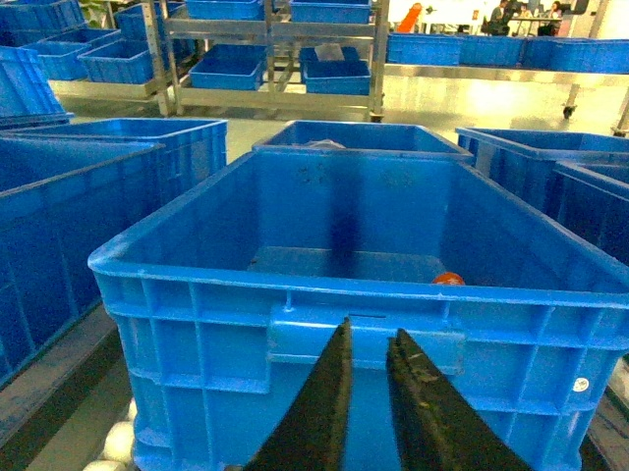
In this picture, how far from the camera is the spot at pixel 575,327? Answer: Roughly 21.0 centimetres.
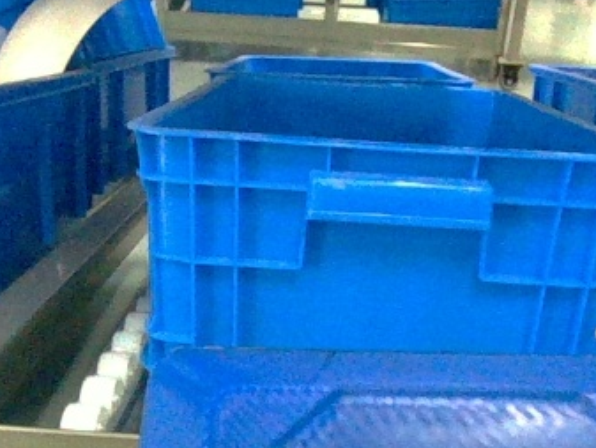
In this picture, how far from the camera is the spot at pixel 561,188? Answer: Roughly 40.4 centimetres.
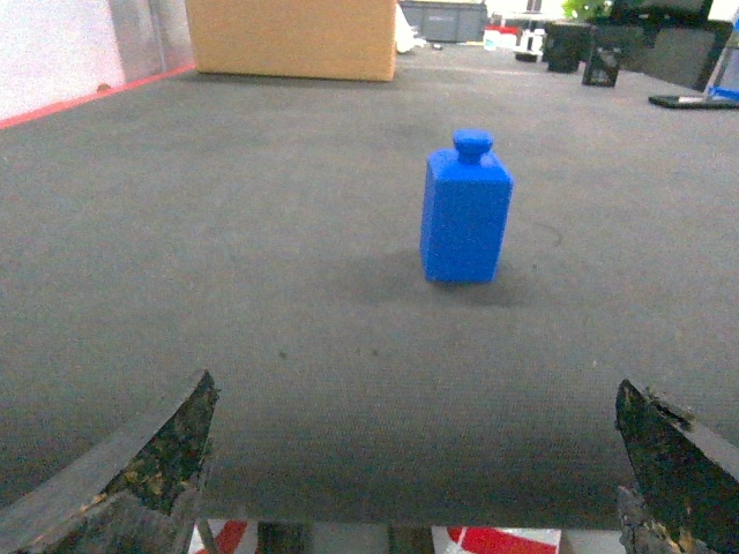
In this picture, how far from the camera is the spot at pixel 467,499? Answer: Roughly 19.9 centimetres.
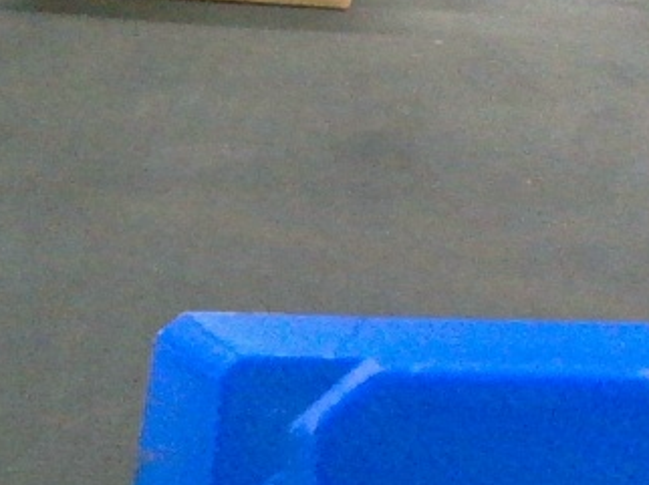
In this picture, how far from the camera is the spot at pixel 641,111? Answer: Roughly 85.1 centimetres.
